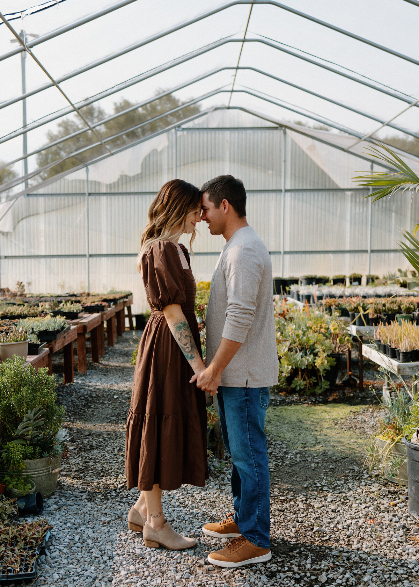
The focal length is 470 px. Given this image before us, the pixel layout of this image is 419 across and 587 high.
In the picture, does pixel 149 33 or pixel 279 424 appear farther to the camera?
pixel 149 33

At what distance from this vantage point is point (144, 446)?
1931 mm

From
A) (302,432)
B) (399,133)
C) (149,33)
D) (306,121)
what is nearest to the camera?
(302,432)

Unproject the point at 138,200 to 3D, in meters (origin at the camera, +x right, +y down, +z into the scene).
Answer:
(-1.49, -1.95, 9.86)

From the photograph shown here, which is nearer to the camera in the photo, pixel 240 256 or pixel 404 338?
pixel 240 256

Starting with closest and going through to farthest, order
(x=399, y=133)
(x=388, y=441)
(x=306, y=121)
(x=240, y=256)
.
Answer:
1. (x=240, y=256)
2. (x=388, y=441)
3. (x=399, y=133)
4. (x=306, y=121)

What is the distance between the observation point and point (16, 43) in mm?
4203

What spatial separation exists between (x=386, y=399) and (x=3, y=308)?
14.5 feet

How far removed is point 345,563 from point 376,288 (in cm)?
606

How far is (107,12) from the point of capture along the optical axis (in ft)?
14.4

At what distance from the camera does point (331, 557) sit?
2.04 metres

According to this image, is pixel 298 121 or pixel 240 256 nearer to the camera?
pixel 240 256

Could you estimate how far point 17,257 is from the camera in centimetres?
956

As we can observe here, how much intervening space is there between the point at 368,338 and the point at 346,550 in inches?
113

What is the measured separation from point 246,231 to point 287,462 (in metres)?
1.83

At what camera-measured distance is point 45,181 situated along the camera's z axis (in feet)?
27.5

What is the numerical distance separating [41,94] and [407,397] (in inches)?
192

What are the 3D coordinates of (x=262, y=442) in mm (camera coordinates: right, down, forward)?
(214, 604, 1916)

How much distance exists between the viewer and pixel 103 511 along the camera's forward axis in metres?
2.44

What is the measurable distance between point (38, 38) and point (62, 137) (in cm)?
259

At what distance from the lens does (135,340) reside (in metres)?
8.10

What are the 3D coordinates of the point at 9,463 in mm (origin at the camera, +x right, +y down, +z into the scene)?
(-1003, 853, 2365)

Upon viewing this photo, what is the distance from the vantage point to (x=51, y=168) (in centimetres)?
779
